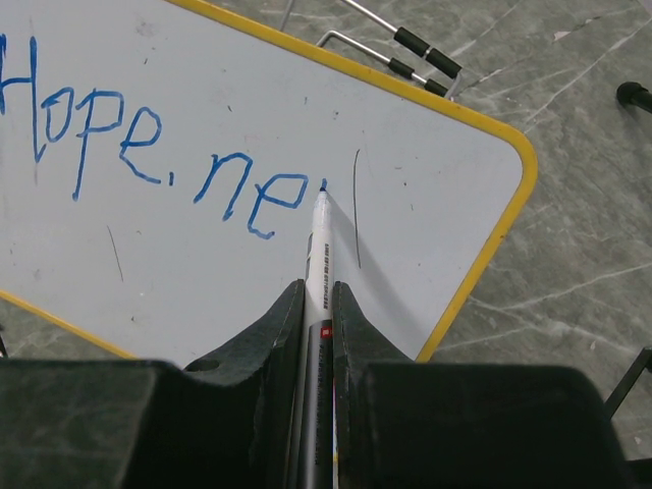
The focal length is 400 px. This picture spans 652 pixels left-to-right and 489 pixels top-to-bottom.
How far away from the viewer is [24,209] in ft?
0.757

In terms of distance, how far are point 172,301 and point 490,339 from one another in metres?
0.257

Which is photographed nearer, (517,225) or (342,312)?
(342,312)

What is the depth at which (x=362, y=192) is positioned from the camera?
17.7 centimetres

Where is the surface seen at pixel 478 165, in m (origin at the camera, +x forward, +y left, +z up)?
(0.164, -0.059, 0.031)

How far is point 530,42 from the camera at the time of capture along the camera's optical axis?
1.326 ft

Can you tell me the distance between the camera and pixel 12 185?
0.746ft

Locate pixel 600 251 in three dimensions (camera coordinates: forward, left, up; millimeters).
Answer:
(353, -237, -8)

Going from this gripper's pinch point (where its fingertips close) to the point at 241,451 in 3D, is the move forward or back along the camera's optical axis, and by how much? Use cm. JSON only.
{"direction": "back", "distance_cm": 9.1}

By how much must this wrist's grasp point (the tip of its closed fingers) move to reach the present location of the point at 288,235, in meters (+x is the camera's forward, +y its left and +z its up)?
(0.043, 0.016, 0.022)

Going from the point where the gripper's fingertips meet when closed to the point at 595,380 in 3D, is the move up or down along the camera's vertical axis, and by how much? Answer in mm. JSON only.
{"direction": "down", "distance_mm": 96}

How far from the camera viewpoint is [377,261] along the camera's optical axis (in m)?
0.184

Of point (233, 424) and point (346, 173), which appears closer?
point (233, 424)

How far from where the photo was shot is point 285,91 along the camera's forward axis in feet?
0.568

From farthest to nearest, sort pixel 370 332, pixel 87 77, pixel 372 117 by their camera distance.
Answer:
pixel 87 77 > pixel 372 117 > pixel 370 332

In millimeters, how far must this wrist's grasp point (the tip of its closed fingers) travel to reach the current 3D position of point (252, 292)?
68

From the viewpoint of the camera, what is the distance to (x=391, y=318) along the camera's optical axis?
0.192m

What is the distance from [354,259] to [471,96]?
28.6 centimetres

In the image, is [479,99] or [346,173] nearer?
[346,173]

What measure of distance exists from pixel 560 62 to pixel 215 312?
16.02 inches

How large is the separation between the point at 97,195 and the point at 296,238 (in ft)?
0.374

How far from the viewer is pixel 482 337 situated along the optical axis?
0.340 metres

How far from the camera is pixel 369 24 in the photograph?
0.418 m

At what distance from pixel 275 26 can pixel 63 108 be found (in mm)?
283

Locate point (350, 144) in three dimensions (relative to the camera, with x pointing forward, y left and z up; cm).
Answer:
(17.3, -0.7, 4.2)

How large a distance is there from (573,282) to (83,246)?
37.4cm

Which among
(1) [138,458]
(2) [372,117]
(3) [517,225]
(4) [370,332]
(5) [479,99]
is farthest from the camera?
(5) [479,99]
